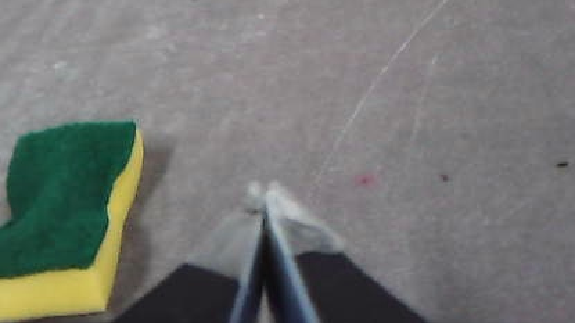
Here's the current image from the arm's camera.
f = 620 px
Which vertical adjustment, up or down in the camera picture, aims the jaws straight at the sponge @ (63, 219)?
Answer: Down
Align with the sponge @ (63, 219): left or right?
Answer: Left
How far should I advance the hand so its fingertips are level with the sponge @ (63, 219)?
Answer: 12.6 centimeters
